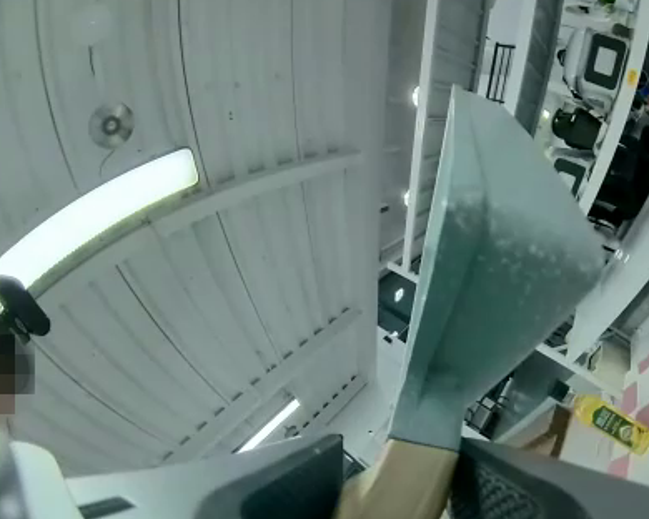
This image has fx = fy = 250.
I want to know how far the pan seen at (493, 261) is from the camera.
0.05 meters.
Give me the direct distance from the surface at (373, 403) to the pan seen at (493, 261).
4.61 meters.
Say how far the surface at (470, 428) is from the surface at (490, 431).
0.36 meters.
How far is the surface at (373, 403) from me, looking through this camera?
3.85 meters.
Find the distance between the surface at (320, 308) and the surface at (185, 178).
2.05 meters.
